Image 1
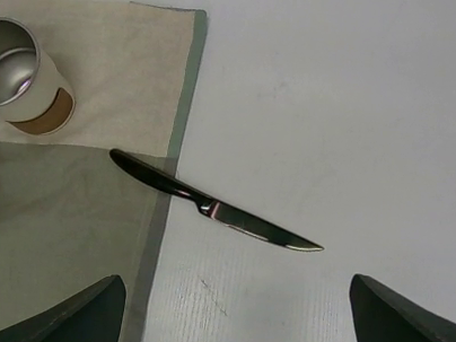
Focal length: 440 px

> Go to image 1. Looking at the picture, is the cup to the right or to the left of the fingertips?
left
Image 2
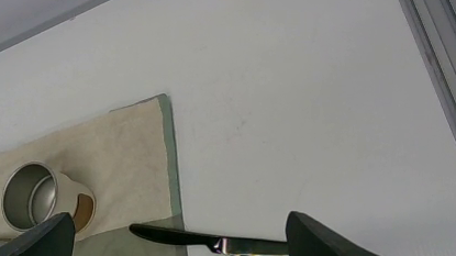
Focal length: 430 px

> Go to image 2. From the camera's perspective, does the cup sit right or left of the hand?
left
